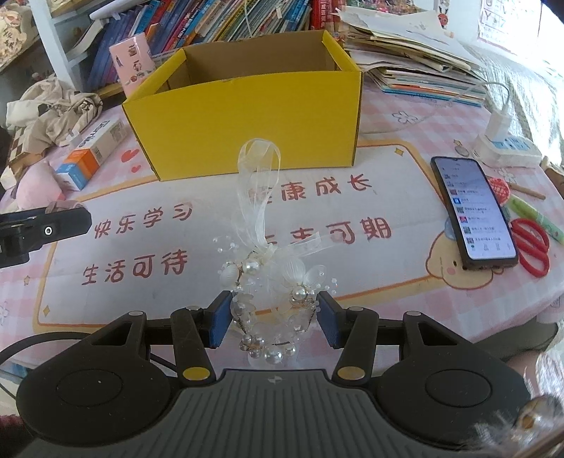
| nearest to cam (the spot at (285, 117)|the spot at (385, 74)) | spot at (285, 117) |
| which farther the spot at (346, 220) vs the spot at (362, 297) | spot at (346, 220) |
| point-to-point distance the spot at (212, 113)–the spot at (173, 146) (m) | 0.065 |
